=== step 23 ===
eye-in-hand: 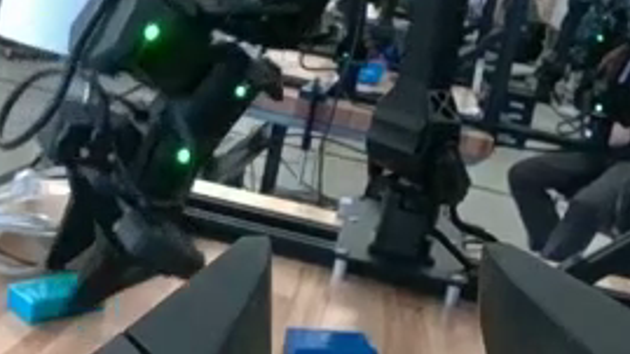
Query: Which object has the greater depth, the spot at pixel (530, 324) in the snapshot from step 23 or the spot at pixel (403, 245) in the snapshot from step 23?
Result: The spot at pixel (403, 245) in the snapshot from step 23.
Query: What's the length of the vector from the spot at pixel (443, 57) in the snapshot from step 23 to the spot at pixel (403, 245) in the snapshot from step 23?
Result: That's roughly 0.179 m.
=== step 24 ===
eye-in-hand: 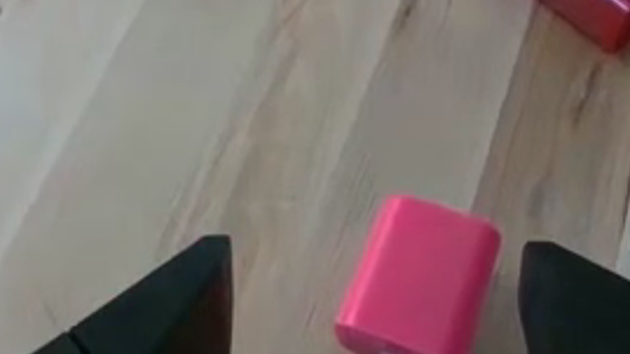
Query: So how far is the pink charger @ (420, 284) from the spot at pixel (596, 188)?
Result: 0.076 m
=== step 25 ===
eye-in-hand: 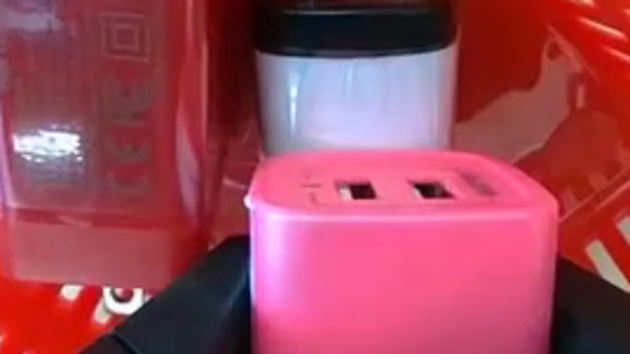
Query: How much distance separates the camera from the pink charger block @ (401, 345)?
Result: I'd estimate 0.079 m.
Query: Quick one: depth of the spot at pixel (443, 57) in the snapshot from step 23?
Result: Maybe 0.685 m.
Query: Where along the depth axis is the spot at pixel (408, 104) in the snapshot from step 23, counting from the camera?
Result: Roughly 0.693 m.
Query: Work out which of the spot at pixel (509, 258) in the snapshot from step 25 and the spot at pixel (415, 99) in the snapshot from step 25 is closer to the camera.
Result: Should be the spot at pixel (509, 258) in the snapshot from step 25.
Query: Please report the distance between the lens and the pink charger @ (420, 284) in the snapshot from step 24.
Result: It's about 0.191 m away.
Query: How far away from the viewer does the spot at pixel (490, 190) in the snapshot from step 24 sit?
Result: Somewhere near 0.235 m.
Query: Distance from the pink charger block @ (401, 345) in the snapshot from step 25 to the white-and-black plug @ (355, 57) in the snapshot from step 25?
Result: Around 0.038 m, point to point.
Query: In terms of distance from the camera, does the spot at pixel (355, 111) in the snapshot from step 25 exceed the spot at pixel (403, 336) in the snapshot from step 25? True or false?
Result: true
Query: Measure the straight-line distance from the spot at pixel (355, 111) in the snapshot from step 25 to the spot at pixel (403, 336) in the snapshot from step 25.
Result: Somewhere around 0.033 m.
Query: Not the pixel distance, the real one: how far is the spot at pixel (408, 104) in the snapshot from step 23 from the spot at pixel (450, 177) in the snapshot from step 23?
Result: About 0.084 m, straight-line.
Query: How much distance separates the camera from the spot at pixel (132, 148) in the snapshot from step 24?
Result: Depth: 0.255 m.
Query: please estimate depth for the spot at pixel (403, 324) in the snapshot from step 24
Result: The spot at pixel (403, 324) in the snapshot from step 24 sits about 0.187 m away.
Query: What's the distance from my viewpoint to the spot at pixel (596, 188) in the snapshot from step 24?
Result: Depth: 0.232 m.
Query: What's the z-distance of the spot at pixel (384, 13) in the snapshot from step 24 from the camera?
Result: Depth: 0.267 m.
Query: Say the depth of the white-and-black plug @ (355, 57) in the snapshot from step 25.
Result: Approximately 0.097 m.
